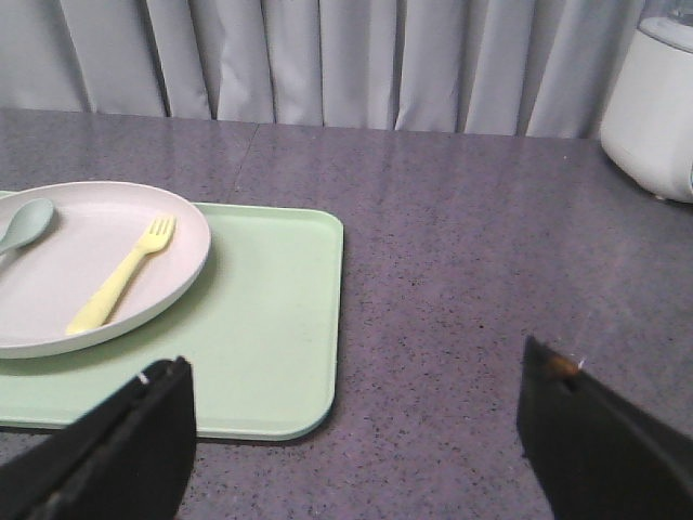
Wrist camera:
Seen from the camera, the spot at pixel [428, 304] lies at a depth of 17.2 in.
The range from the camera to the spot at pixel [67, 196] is 20.1 in.
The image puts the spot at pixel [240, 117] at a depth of 29.8 in.
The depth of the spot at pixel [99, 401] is 13.5 in.
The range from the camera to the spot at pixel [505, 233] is 21.1 in.
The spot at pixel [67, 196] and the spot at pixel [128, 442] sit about 19.2 in from each other.
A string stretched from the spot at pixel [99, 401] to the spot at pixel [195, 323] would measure 3.4 in.
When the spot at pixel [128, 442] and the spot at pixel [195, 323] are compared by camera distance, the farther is the spot at pixel [195, 323].
